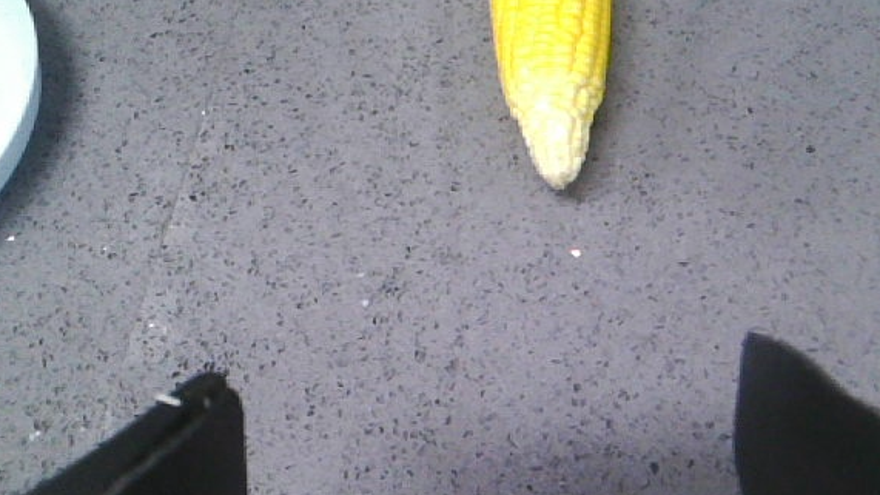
* **gripper-frame up/down to the plate near (x=14, y=37):** 3.0 cm up
* **the plate near (x=14, y=37) along-axis distance ahead of gripper:** 20.8 cm
* **sideways move to the plate near (x=14, y=37):** 18.8 cm to the left
